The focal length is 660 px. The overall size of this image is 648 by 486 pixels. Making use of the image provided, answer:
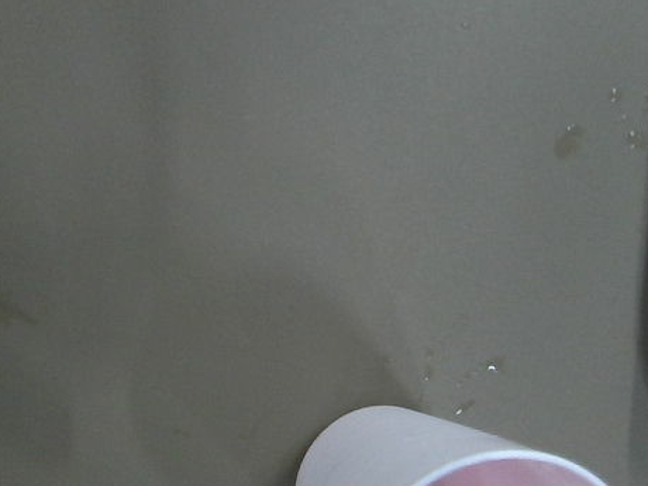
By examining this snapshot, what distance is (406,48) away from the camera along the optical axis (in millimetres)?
226

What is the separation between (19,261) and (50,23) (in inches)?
2.85

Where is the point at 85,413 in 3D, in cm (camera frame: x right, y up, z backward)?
(-7.4, -5.3, -19.8)

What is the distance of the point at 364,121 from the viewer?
0.222 metres

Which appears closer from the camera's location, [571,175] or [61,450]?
[61,450]

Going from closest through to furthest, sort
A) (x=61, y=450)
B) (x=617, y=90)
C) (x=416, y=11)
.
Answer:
(x=61, y=450) < (x=416, y=11) < (x=617, y=90)

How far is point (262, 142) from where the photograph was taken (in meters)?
0.213

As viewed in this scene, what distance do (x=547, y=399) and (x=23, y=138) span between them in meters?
0.198

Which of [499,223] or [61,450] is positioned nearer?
[61,450]

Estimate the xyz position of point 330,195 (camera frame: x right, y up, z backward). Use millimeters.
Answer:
(2, 16, -219)

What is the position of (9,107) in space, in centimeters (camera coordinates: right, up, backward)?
(-9.4, 4.0, -19.3)

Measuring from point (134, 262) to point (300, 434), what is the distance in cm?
7.8

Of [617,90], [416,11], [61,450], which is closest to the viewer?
[61,450]

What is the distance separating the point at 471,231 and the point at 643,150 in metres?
0.076

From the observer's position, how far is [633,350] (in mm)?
250

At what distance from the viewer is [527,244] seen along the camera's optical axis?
238mm

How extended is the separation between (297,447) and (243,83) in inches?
4.74

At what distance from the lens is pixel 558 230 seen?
24.1 centimetres

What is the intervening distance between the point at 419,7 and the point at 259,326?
0.396ft

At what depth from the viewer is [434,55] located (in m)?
0.229

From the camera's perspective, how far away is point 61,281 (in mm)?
196

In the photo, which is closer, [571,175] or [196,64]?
[196,64]

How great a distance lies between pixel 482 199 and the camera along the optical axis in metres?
0.233
